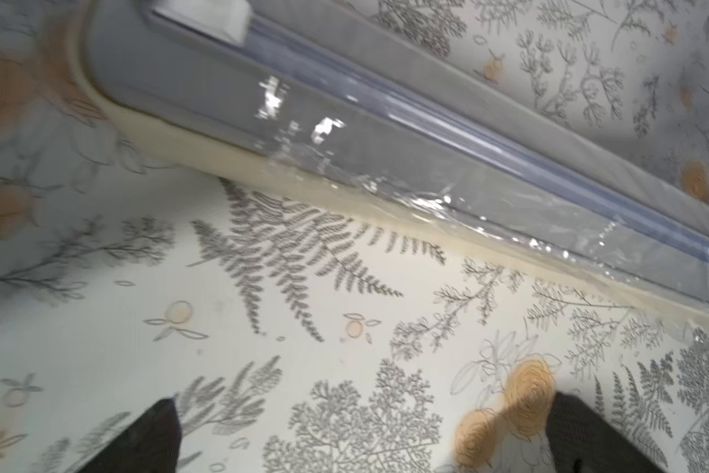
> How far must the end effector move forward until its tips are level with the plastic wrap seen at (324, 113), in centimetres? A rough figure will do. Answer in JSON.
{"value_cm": 4}
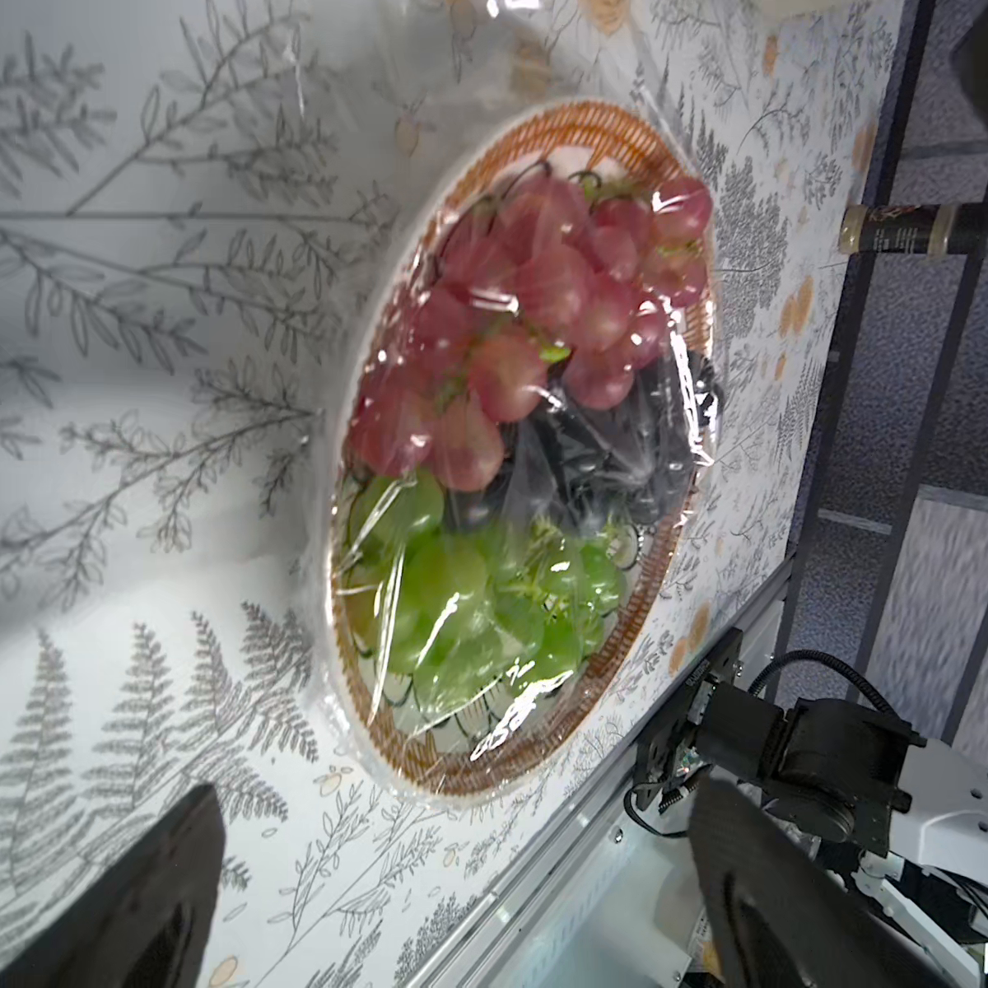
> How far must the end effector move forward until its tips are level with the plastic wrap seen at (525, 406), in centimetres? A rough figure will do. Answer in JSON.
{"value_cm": 7}
